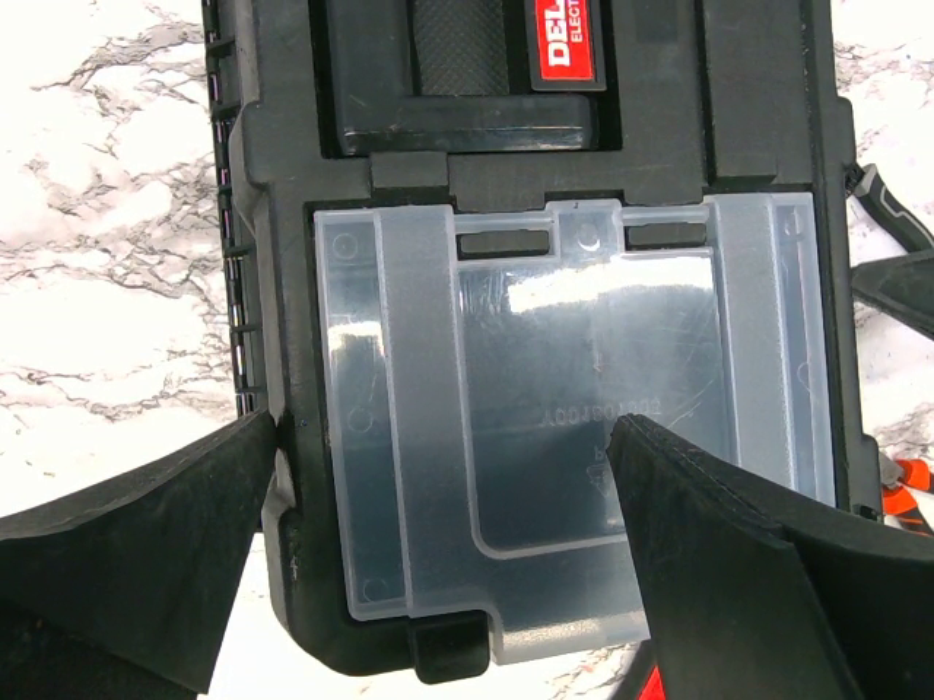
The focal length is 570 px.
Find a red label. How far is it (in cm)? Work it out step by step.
Pixel: (562, 22)
Opposite edges: (539, 42), (590, 38)
Size in the image = √((590 − 539)² + (42 − 38)²) = 51 px
Real size ≈ 1.4 cm
Distance from the camera = focal length × real size / size in the image = 570 × 1.4 / 51 = 15.6 cm
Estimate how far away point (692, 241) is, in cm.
15.5
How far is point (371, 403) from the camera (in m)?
0.14
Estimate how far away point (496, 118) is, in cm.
14.4
